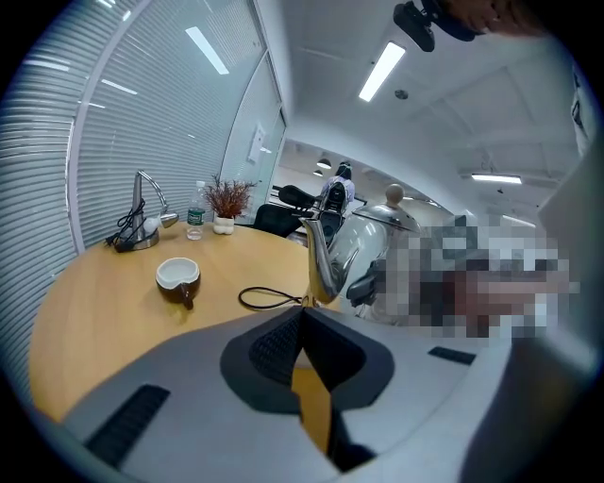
For this image, is the camera closer to the spot at pixel (276,141) or not, when compared with the round knob @ (394,193)?
No
Which of the two, the thin spout @ (319,260) or the spot at pixel (423,148), is further from the camera?
The spot at pixel (423,148)
Give me the depth of the spot at pixel (278,181).
Approx. 4.05m
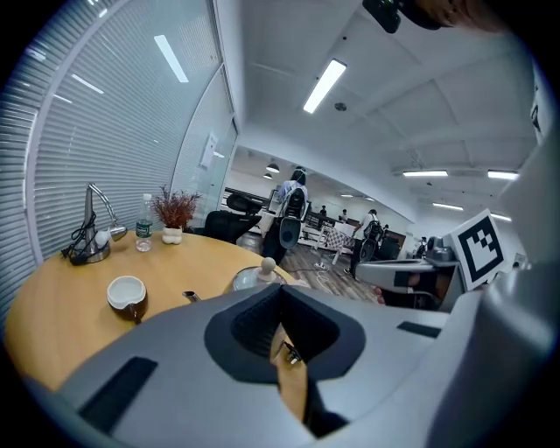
For this image, is the camera closer to the spot at pixel (324,249) or not, when compared with the spot at pixel (255,112)?
No
Which of the two, the spot at pixel (259,120) or the spot at pixel (290,279), is further from the camera?
The spot at pixel (259,120)
Give me the depth of the spot at pixel (197,165).
Approx. 1.39m
